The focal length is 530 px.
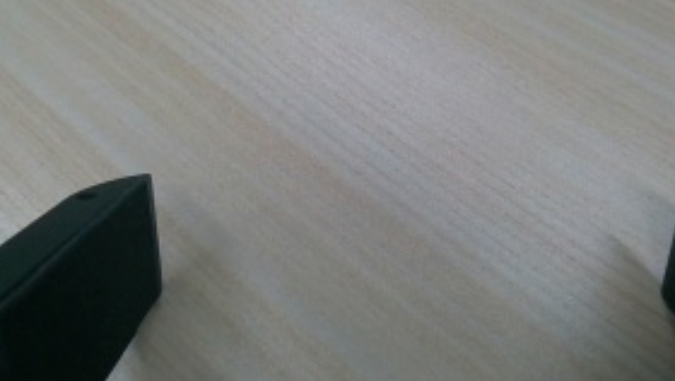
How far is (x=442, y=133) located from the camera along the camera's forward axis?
0.11m

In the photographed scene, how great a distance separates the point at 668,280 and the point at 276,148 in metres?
0.08

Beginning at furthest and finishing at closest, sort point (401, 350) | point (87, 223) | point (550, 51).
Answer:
point (550, 51)
point (401, 350)
point (87, 223)

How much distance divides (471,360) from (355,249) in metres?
0.03

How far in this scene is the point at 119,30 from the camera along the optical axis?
0.12m

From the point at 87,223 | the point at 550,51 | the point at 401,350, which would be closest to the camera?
the point at 87,223

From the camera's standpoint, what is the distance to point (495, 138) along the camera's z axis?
0.358ft

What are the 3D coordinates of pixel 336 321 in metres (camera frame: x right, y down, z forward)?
(0.000, 0.023, 0.096)

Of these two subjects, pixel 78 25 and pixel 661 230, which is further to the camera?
pixel 78 25

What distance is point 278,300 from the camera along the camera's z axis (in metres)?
0.10

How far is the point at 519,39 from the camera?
4.68 inches

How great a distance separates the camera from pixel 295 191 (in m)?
0.11

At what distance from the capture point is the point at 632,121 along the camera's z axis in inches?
4.30

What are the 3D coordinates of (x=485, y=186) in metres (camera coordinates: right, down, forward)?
(0.030, -0.001, 0.105)

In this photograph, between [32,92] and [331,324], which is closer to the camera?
[331,324]

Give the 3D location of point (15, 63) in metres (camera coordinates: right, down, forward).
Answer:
(-0.074, -0.029, 0.122)

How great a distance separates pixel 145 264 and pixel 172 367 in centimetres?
2.4

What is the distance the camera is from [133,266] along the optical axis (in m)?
0.08

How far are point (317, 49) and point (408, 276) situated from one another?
0.184 ft

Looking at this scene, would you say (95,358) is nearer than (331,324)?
Yes

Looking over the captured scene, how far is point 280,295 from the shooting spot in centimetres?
9.8

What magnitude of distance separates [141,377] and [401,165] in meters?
0.06

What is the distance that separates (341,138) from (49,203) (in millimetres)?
60
